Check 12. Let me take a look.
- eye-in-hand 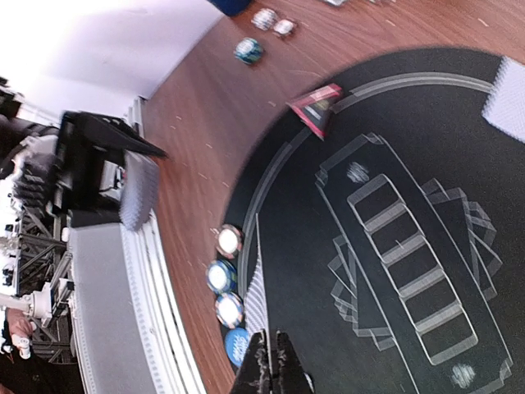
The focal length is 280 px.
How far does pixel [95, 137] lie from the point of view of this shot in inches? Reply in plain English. About 8.0 in from the camera.
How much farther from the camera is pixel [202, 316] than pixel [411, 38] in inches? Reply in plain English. Roughly 3.2 in.
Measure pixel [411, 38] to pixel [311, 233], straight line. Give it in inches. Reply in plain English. Around 10.4 in.
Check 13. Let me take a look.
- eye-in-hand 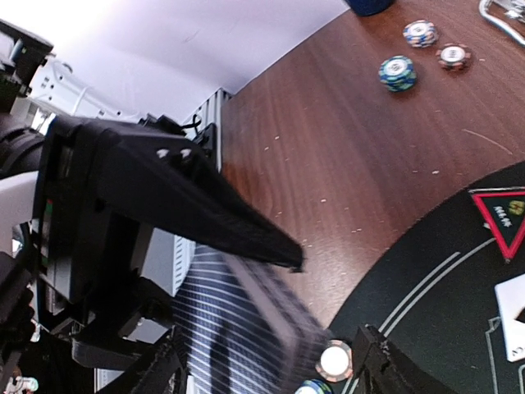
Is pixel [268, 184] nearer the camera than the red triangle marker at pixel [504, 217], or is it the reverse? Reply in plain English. The red triangle marker at pixel [504, 217].
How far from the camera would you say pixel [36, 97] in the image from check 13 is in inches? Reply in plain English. The camera is 11.3 in from pixel [36, 97] in the image from check 13.
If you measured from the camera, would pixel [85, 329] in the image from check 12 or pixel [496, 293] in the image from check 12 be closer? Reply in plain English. Pixel [496, 293] in the image from check 12 is in front.
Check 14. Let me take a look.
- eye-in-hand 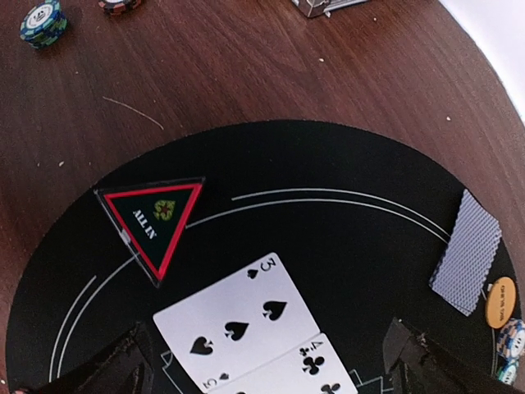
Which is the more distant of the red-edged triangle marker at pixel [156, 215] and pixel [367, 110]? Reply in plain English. Pixel [367, 110] sits farther back.
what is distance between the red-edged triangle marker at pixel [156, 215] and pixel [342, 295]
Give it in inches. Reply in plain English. About 4.9 in.
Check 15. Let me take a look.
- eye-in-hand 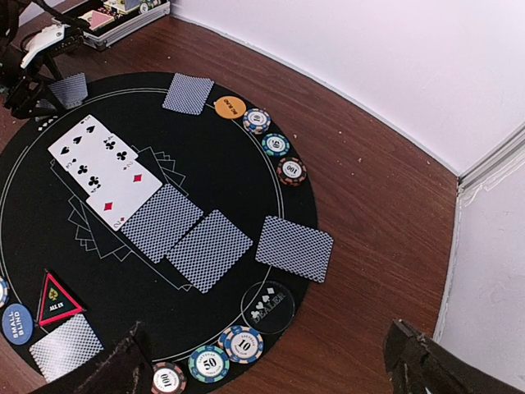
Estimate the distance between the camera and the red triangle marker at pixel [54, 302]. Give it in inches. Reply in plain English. It's about 9.1 in away.
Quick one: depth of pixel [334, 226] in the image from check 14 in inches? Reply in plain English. Its depth is about 6.7 in.
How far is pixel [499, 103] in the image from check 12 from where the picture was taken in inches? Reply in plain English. 7.7 in or so.
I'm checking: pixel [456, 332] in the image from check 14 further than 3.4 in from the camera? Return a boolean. True
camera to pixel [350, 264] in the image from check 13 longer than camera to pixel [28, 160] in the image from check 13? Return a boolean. True
